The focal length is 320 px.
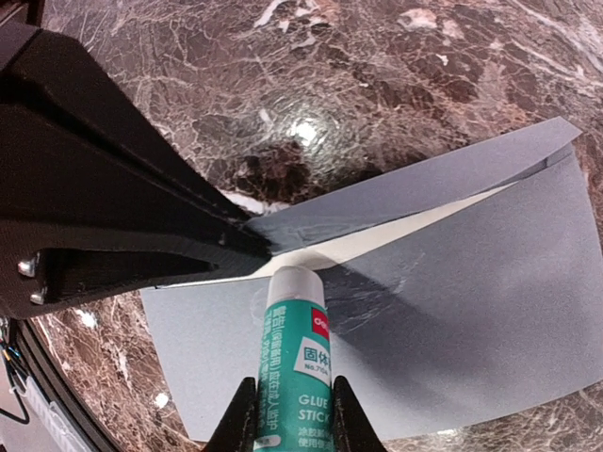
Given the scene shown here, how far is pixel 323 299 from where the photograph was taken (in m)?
0.114

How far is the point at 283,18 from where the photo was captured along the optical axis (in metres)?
0.136

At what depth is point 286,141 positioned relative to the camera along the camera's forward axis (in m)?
0.135

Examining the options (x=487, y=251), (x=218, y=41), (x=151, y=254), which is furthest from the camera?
(x=218, y=41)

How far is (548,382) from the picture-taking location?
0.092 meters

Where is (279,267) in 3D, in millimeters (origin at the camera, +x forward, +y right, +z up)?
(125, -5, -16)

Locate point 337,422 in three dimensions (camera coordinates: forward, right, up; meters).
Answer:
(0.070, 0.011, -0.049)

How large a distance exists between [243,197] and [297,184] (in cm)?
2.6

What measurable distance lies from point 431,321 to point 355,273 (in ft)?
0.116

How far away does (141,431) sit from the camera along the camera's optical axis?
6.93 inches

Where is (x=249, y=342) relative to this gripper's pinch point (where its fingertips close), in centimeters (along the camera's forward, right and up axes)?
(4.7, -2.0, -0.1)

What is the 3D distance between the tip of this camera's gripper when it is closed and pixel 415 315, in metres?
0.054

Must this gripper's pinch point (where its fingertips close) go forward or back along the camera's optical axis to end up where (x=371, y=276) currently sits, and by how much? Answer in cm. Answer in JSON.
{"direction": "forward", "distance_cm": 2.7}

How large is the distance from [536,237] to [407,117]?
0.225 feet

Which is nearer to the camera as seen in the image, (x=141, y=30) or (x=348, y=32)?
(x=348, y=32)

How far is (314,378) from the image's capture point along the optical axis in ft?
0.275

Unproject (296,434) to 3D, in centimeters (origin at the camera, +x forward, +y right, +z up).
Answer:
(6.9, 0.1, -5.2)

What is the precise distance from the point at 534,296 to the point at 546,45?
104 millimetres

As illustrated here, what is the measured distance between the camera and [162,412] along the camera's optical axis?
0.166 metres

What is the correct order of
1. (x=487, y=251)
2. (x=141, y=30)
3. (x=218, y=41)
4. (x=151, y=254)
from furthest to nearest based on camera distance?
1. (x=141, y=30)
2. (x=218, y=41)
3. (x=487, y=251)
4. (x=151, y=254)

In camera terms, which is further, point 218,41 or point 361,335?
point 218,41

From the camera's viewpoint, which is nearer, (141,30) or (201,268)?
(201,268)

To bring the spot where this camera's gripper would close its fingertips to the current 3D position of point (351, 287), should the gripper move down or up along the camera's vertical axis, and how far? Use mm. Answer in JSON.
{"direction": "up", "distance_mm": 28}

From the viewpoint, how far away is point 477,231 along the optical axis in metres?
0.106

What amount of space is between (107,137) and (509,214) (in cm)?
12.6

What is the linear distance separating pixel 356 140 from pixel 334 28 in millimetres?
56

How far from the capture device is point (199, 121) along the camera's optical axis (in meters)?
0.153
